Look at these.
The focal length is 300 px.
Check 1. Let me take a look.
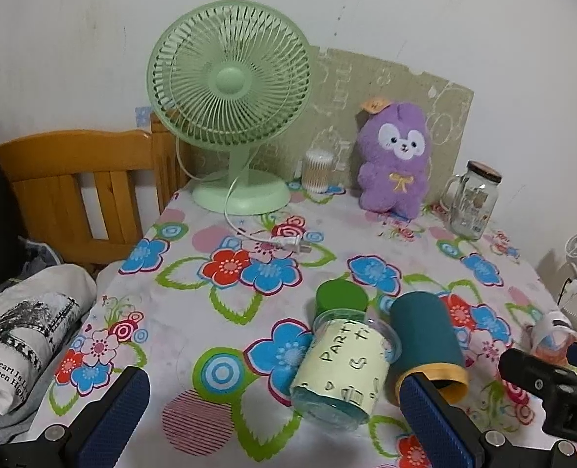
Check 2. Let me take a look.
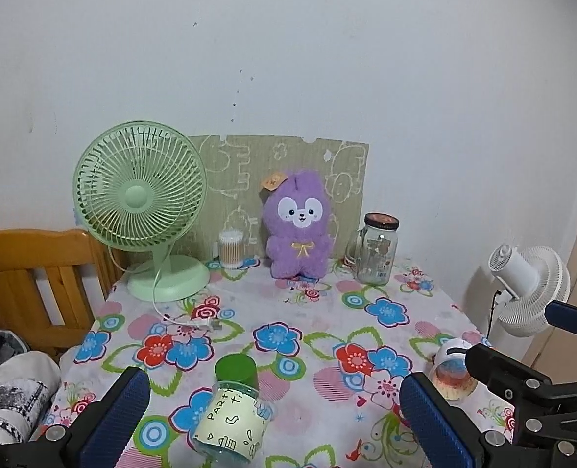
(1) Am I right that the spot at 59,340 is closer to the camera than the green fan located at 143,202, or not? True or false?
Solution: False
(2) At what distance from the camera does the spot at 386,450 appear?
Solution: 25.8 centimetres
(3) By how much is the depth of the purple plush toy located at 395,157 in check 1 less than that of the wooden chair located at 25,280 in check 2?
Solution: 7.5 centimetres
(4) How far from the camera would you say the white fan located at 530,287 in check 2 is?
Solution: 63.5 centimetres
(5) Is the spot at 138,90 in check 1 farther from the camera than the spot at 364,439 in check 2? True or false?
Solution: True
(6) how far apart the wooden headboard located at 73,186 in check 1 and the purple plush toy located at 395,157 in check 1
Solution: 70.6 centimetres
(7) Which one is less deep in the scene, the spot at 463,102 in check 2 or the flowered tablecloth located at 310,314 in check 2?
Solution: The flowered tablecloth located at 310,314 in check 2
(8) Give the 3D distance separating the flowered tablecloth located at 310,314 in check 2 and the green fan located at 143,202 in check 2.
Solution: 32.9 centimetres
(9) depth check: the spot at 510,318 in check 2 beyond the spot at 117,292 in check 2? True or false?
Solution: True
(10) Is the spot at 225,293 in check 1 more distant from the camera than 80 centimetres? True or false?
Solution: False
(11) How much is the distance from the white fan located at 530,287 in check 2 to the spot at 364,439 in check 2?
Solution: 70.3 centimetres
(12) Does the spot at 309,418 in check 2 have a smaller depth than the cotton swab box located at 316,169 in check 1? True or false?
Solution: True
